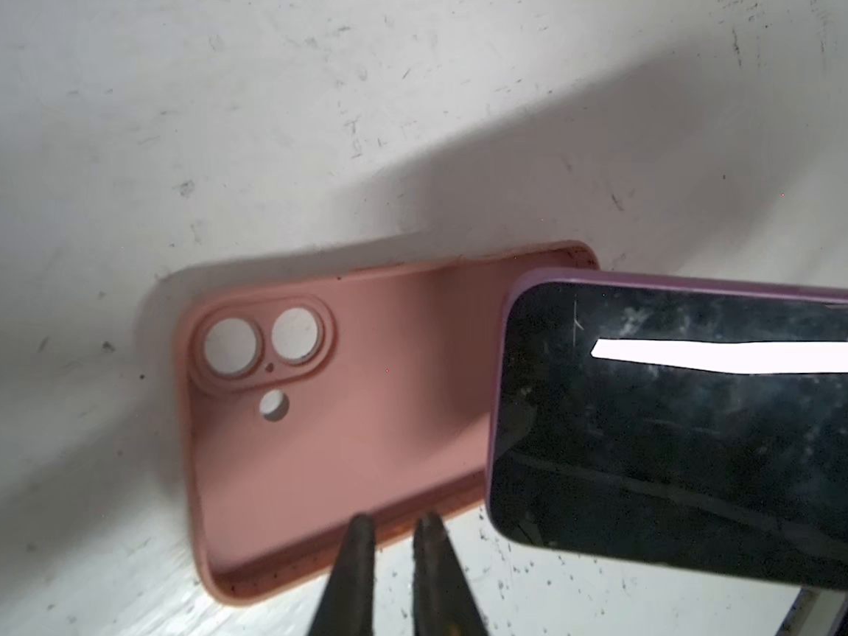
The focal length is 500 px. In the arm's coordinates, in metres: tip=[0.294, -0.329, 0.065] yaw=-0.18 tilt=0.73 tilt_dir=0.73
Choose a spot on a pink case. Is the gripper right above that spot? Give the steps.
Pink case: at (340, 434)
Where the gripper would land: (298, 463)
Gap right in the image ≈ 0.012 m
Gap up in the image ≈ 0.006 m
Image right, in the arm's axes = (cos(yaw), sin(yaw)) = (cos(-0.18), sin(-0.18)) = (0.984, -0.179)
Image up, in the arm's axes = (-sin(yaw), cos(yaw)) = (0.179, 0.984)
Move = gap right × image right + gap up × image up = 0.012 × (0.984, -0.179) + 0.006 × (0.179, 0.984) = (0.013, 0.004) m
Target = tip + move = (0.294, -0.329) + (0.013, 0.004) = (0.307, -0.325) m
Length of the move = √(0.013² + 0.004²) = 0.014 m
Lined up (within 0.02 m)? 0.014 < 0.02, so yes
